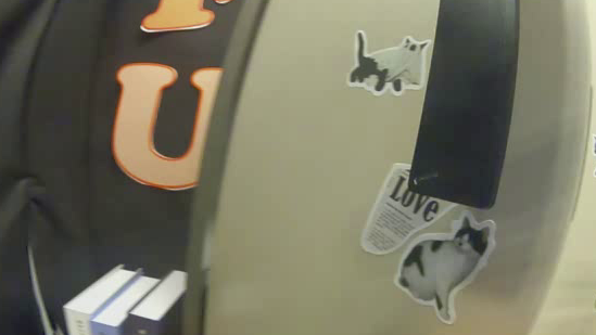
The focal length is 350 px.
Prompt: Say which is nearer to the lens: point (123, 30) or point (212, 131).
(A) point (123, 30)
(B) point (212, 131)
Response: (B)

Prompt: Which one is farther, camera-wise: point (89, 312) or point (126, 267)?
(A) point (89, 312)
(B) point (126, 267)
Response: (B)

Prompt: How far does point (129, 275) sit from point (212, 131)?
(A) 0.132m
(B) 0.029m
(C) 0.061m
(D) 0.284m
Response: (D)

Prompt: Can you measure point (89, 312) to point (246, 80)?
(A) 0.638m
(B) 1.331m
(C) 2.779m
(D) 0.306m
Response: (D)

Prompt: Estimate the distance that separates point (156, 230) and point (123, 30).
(A) 1.224m
(B) 0.272m
(C) 0.577m
(D) 0.128m
Response: (C)

